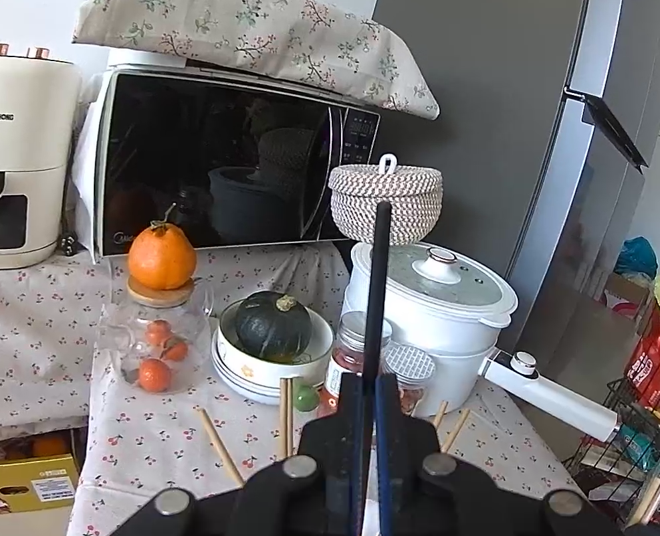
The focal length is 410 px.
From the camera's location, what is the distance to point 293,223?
686mm

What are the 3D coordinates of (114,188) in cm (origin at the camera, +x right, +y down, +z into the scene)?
(-27.8, -10.3, 46.8)

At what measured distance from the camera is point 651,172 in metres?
2.119

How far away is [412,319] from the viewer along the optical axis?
1.507 feet

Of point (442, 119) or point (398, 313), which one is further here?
point (442, 119)

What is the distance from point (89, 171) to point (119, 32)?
208mm

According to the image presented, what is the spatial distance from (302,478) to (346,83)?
0.607 meters

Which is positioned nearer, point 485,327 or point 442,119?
point 485,327

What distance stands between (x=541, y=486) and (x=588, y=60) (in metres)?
0.685

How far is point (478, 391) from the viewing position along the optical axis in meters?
0.600

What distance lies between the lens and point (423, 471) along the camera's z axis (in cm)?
7.3

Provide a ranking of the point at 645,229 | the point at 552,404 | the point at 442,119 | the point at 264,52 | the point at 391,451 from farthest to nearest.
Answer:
the point at 645,229 > the point at 442,119 > the point at 264,52 > the point at 552,404 > the point at 391,451

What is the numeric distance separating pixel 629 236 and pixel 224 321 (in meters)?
2.752

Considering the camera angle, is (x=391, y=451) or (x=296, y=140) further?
(x=296, y=140)

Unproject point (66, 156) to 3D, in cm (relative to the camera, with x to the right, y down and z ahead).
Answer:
(-39.5, -16.7, 50.1)

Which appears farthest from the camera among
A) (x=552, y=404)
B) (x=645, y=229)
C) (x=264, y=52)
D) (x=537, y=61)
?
(x=645, y=229)

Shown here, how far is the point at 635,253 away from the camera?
2.080m

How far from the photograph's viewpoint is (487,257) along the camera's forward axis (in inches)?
29.21

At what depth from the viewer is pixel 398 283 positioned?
47.8 centimetres

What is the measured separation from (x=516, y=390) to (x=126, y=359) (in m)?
0.496

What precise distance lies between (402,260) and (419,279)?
0.183ft

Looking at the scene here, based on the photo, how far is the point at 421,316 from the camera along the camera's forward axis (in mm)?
454

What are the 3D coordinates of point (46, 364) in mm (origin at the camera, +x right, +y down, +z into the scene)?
(-435, 140, 501)
